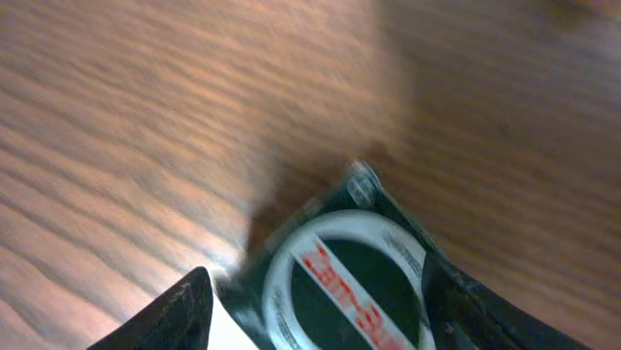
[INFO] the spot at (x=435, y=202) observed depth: 4.7 inches
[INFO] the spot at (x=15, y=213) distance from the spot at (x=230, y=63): 4.3 inches
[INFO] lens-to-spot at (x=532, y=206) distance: 4.6 inches
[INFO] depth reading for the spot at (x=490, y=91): 4.8 inches
